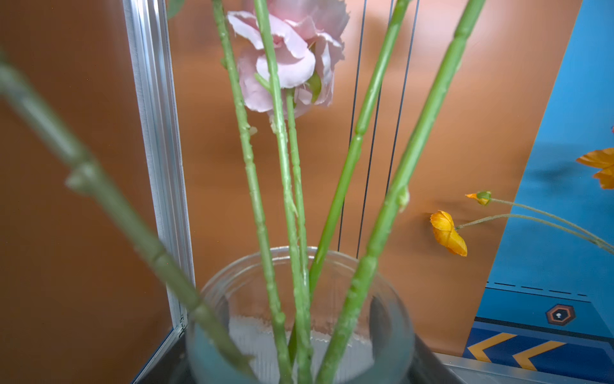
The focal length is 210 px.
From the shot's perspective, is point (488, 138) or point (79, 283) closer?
point (79, 283)

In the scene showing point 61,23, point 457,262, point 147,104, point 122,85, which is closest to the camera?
point 61,23

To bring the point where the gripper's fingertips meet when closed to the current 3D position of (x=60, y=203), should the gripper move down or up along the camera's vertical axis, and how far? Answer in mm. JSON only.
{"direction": "up", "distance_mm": 33}

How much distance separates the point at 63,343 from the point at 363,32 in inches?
22.59

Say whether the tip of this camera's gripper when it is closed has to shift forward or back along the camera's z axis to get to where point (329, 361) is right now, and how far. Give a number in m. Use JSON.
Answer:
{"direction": "back", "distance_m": 0.018}

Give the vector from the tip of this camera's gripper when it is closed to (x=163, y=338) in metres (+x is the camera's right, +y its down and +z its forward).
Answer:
(-0.290, 0.251, 0.367)

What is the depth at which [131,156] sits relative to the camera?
35.7cm

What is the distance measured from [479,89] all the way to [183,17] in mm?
479

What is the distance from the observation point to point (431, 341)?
0.453m

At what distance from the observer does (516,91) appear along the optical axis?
1.029ft

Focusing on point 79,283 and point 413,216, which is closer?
point 79,283

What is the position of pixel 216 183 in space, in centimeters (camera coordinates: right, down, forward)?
(-16.6, -0.9, 42.9)

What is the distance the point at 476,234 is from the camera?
37.9 centimetres

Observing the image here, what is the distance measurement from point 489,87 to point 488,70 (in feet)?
0.074

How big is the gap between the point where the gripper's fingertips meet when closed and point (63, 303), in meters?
0.362

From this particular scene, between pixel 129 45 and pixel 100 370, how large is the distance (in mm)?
474

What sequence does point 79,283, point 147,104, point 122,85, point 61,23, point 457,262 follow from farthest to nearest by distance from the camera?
point 457,262, point 147,104, point 122,85, point 79,283, point 61,23

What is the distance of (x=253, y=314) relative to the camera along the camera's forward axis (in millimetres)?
92

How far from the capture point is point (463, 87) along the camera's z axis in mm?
321

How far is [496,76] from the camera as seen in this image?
0.312 m

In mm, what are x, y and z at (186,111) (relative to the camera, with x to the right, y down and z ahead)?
(-210, -132, 400)

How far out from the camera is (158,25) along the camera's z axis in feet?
1.161

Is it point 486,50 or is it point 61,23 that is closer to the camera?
point 61,23

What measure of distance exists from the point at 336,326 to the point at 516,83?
1.395 ft

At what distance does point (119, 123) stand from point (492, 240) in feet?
2.119

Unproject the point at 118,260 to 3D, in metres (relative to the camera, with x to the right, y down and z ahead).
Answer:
(-0.290, 0.110, 0.346)

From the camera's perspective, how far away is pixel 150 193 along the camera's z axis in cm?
40.1
